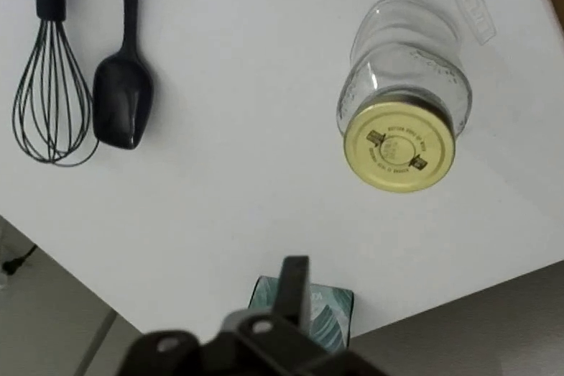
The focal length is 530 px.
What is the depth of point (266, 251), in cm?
60.3
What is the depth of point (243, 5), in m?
0.443
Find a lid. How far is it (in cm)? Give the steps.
Location: (397, 132)
Endpoints: (344, 143), (454, 143)
Size in pixels = 454 - 344 = 110 px
Real size ≈ 6.4 cm
Depth = focal length × real size / size in pixels = 530 × 6.4 / 110 = 30.8 cm
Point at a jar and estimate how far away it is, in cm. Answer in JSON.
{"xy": [407, 96], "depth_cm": 29.5}
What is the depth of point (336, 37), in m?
0.453
